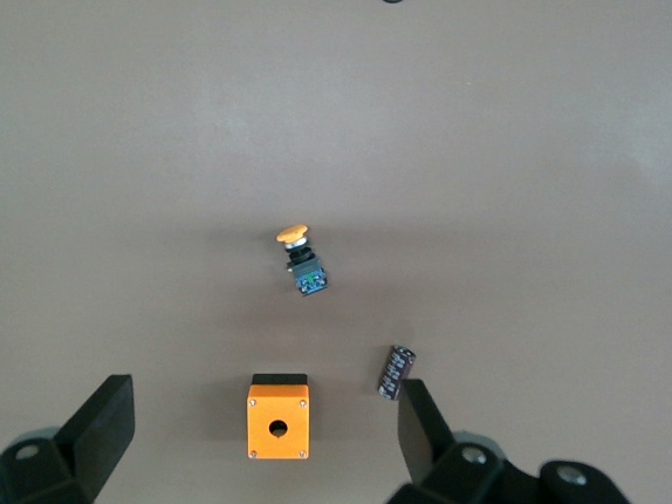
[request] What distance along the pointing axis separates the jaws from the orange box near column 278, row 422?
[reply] 13.8 in forward.
